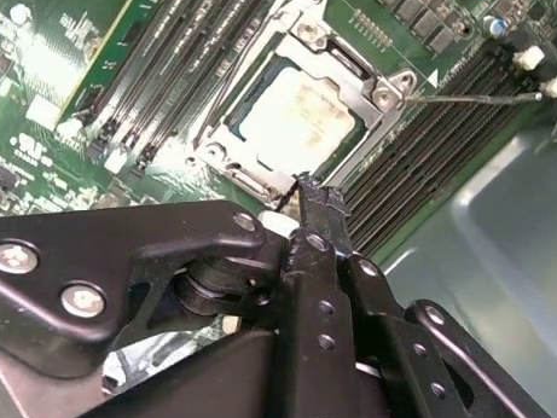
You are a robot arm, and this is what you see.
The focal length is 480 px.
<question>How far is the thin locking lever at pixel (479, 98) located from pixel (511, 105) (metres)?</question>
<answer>0.019 metres.</answer>
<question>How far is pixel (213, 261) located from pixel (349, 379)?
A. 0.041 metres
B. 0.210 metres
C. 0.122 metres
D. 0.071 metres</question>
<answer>A. 0.041 metres</answer>
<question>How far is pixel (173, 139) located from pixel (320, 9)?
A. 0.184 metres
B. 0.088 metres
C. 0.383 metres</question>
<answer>B. 0.088 metres</answer>
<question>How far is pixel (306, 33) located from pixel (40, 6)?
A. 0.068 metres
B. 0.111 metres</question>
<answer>B. 0.111 metres</answer>
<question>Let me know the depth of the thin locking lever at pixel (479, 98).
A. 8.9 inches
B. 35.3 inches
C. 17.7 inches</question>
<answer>A. 8.9 inches</answer>
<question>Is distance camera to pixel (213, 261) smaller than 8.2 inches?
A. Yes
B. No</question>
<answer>A. Yes</answer>
